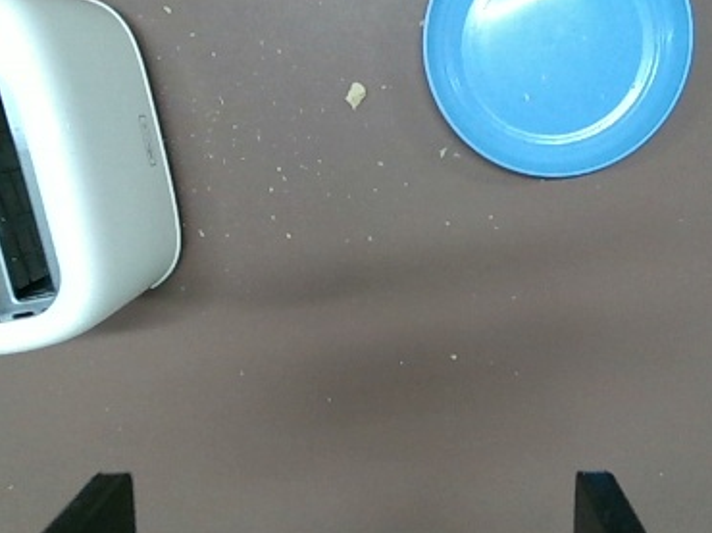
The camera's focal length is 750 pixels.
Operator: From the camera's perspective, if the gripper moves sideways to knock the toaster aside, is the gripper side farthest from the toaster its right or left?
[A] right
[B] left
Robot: [A]
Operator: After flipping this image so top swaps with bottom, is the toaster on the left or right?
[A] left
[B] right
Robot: [A]
